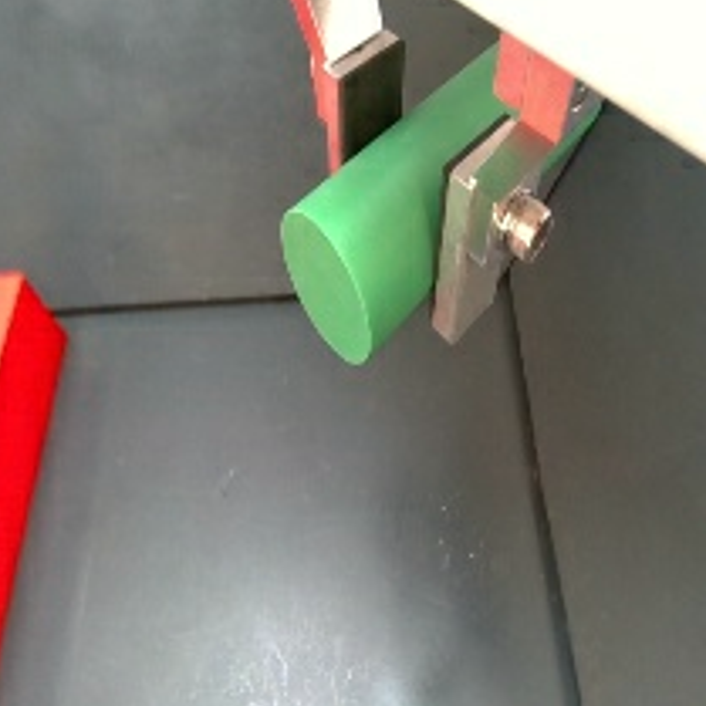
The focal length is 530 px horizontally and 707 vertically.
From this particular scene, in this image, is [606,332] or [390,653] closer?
[606,332]

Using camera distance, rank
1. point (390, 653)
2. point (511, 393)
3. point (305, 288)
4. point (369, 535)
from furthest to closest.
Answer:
1. point (511, 393)
2. point (369, 535)
3. point (390, 653)
4. point (305, 288)

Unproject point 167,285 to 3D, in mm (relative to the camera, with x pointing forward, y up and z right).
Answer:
(347, 33, -120)

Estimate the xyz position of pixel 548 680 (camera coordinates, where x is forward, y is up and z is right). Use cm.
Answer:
(24.9, -11.9, 9.5)

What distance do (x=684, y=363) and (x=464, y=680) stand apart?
0.15 m

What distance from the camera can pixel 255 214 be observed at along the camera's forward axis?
13.10 inches

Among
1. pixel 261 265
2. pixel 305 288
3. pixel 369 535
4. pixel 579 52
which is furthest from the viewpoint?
pixel 261 265

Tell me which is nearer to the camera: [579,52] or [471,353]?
[579,52]

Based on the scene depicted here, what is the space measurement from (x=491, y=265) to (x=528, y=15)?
63mm

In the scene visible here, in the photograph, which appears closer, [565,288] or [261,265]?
[565,288]

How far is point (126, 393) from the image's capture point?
33.2 cm

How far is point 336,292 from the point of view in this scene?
13.3cm

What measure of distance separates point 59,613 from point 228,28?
0.26 m

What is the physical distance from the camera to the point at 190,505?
11.81 inches

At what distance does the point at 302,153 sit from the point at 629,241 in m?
0.19

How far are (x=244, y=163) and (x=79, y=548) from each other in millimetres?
190

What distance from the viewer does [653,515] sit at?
19.1cm

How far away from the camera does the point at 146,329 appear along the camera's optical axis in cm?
35.1

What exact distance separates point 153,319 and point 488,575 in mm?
241

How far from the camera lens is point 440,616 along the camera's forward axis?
265mm

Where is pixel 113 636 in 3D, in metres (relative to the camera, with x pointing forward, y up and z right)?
(0.274, -0.110, -0.123)

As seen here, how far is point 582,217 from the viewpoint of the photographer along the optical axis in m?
0.27

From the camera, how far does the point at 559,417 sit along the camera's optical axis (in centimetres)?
26.7
